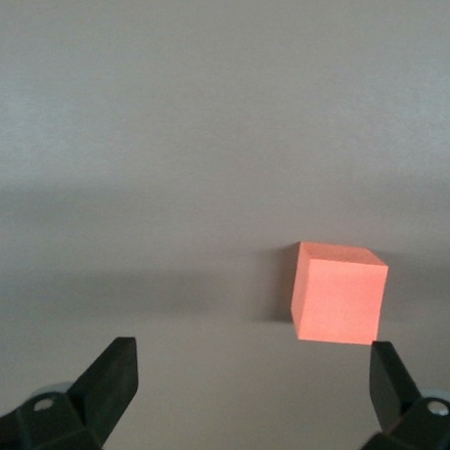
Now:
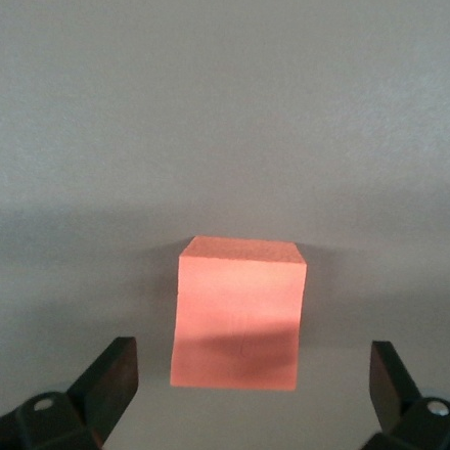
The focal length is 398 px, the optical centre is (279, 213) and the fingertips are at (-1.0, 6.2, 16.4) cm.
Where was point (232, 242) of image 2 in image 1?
[328, 248]
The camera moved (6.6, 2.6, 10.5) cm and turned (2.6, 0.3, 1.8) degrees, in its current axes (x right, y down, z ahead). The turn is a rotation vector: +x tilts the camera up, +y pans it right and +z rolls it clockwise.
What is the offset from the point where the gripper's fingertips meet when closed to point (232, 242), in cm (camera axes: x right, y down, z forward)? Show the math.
Same point in image 1: (328, 248)
Lens distortion: small
Corrected for the turn = (328, 248) rotated by (-2.6, -0.3, -1.8) degrees = (327, 265)
Disparity in x = 327 - 232 = 95 px
Pixels from centre = 327 - 279 = 48 px
Depth = (focal length × move right - pixels from centre × move ahead) / disparity = (398 × 6.6 - 48 × 10.5) / 95 = (2626.8 - 504) / 95 = 2122.8 / 95 = 22.3 cm
Right of the camera = (x - centre x) × depth / focal length = (232 - 279) × 22.3 / 398 = -2.6 cm
Down from the camera = (y - centre y) × depth / focal length = (242 - 213) × 22.3 / 398 = 1.6 cm
From the fingertips = (right, down, depth) - fingertips = (-2.6, 1.6, 22.3) - (-1.0, 6.2, 16.4) = (-1.6, -4.6, 5.9) cm
Between the fingers? no
